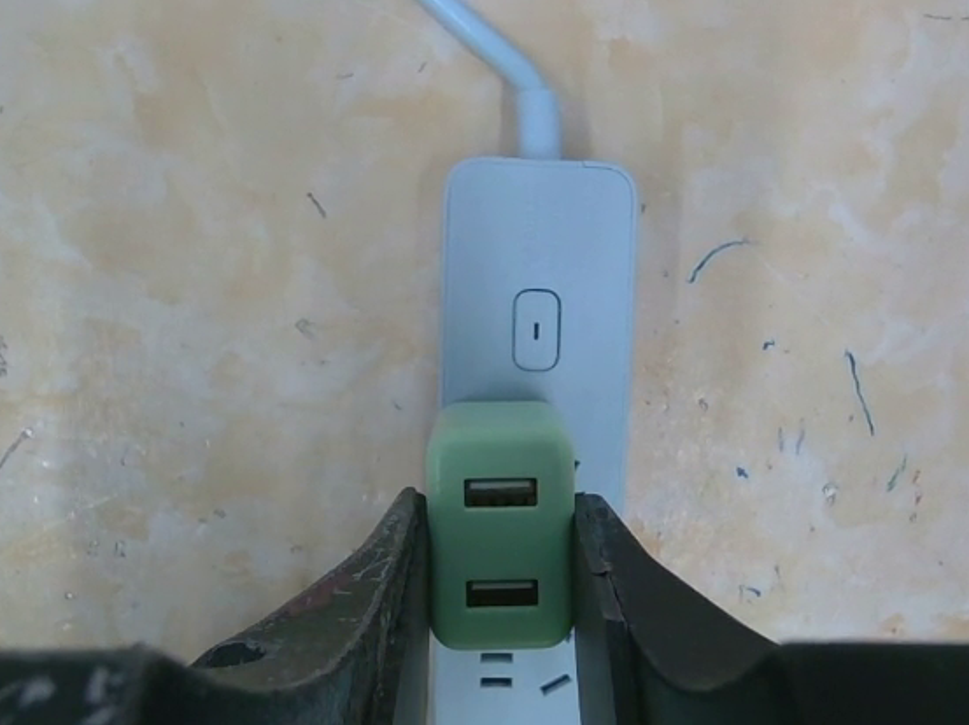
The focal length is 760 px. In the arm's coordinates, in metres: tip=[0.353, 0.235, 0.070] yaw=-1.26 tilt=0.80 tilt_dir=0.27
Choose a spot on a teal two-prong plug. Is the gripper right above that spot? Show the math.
Teal two-prong plug: pixel (500, 457)
Going straight down, the gripper lands at: (514, 505)
Gap right in the image ≈ -0.002 m
Gap up in the image ≈ 0.012 m
Image right, in the arm's axes = (cos(yaw), sin(yaw)) = (cos(-1.26), sin(-1.26)) = (0.306, -0.952)
Image up, in the arm's axes = (-sin(yaw), cos(yaw)) = (0.952, 0.306)
Move = gap right * image right + gap up * image up = -0.002 * (0.306, -0.952) + 0.012 * (0.952, 0.306) = (0.011, 0.006) m
Goal = tip + move = (0.353, 0.235) + (0.011, 0.006) = (0.364, 0.241) m
Distance to move = sqrt(0.011^2 + 0.006^2) = 0.013 m
Lined up (within 0.02 m)? 0.013 < 0.02, so yes
